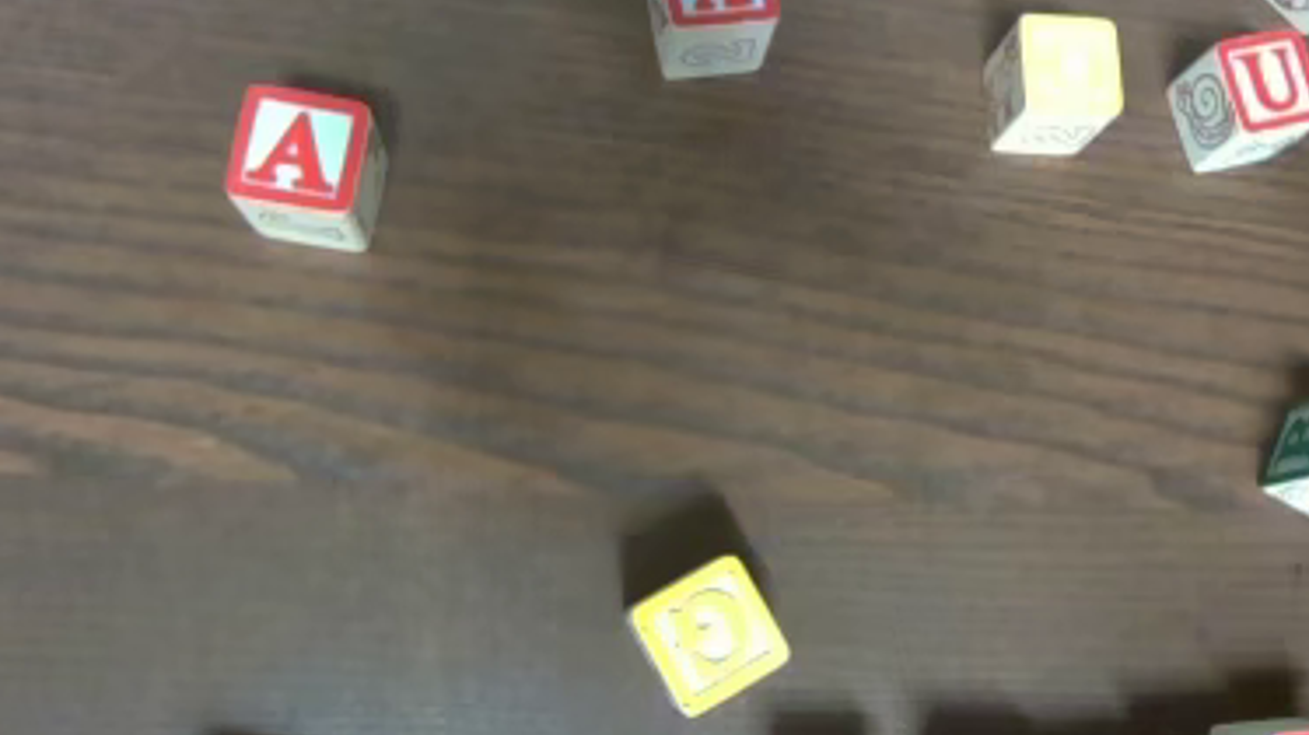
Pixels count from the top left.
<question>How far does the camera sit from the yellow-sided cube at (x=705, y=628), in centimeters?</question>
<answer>27.8</answer>
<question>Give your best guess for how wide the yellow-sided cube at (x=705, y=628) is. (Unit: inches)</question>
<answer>1.2</answer>
